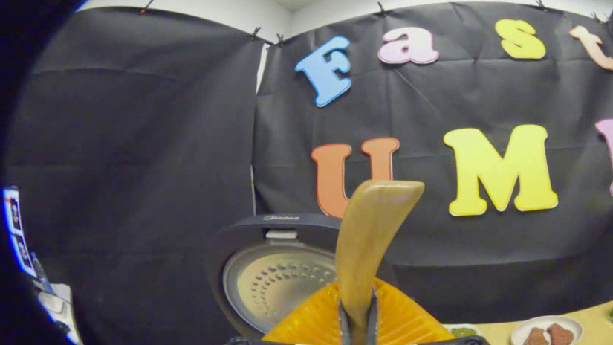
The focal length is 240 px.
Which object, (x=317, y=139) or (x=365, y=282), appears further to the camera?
(x=317, y=139)

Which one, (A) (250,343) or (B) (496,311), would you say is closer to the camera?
(A) (250,343)

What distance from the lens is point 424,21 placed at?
72.0 cm

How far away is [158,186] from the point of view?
2.714 ft

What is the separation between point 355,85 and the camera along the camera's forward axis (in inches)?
33.26

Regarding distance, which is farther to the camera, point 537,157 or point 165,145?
point 165,145

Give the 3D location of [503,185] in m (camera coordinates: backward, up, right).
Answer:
(-0.513, -0.035, 0.558)

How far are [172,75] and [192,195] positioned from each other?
0.634m

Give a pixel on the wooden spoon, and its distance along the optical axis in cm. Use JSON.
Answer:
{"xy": [365, 241], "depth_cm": 9.4}

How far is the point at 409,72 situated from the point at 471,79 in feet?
0.756

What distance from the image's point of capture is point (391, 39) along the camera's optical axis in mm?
793

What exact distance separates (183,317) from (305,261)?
0.947 m

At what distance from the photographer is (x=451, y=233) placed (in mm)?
568

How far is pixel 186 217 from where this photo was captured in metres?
0.872

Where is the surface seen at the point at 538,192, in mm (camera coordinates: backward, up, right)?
(-438, -56, 652)

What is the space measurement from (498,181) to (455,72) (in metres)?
0.450

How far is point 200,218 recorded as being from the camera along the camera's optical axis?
885 millimetres

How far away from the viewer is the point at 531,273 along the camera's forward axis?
385 mm
